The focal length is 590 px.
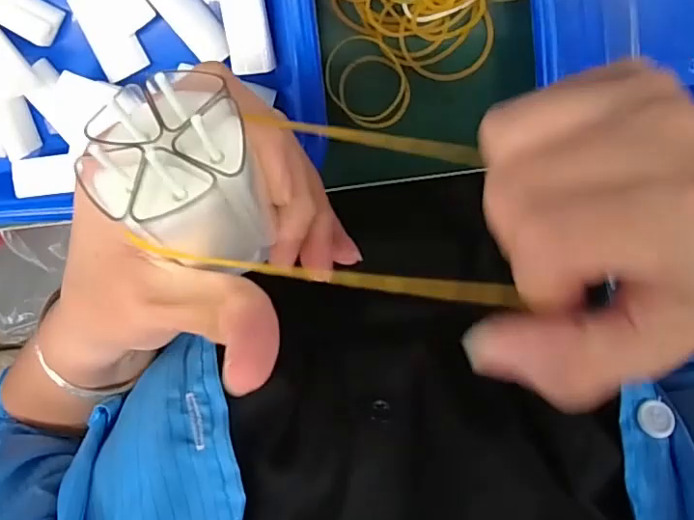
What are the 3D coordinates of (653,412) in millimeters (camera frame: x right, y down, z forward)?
(140, 72, 236)

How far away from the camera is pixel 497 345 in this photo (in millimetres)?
134

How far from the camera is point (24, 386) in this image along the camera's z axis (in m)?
0.290

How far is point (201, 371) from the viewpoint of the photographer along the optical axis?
0.221 m

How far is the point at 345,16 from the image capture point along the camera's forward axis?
9.66 inches

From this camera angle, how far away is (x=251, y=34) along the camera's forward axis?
22.6 cm

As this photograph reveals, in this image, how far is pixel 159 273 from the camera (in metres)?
0.158

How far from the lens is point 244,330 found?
5.41 inches

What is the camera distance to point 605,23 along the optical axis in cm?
24.7

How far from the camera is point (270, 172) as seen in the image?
0.535 feet
